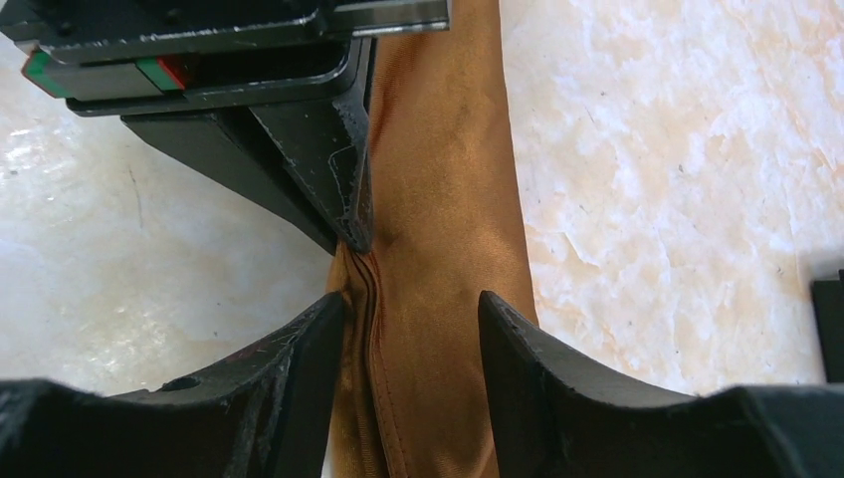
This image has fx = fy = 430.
What is the current distance between the fingertips and the cloth at x=411, y=430 in centimeters? Reply in plain English.
approx 5.0 cm

